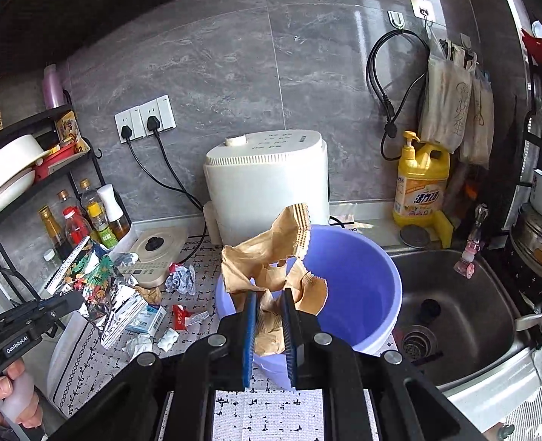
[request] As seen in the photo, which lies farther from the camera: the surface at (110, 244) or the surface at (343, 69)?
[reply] The surface at (110, 244) is deeper.
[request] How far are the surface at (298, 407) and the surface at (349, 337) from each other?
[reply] Roughly 5.0 in in a straight line.
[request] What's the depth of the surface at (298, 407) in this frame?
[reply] It's roughly 9.2 in from the lens.
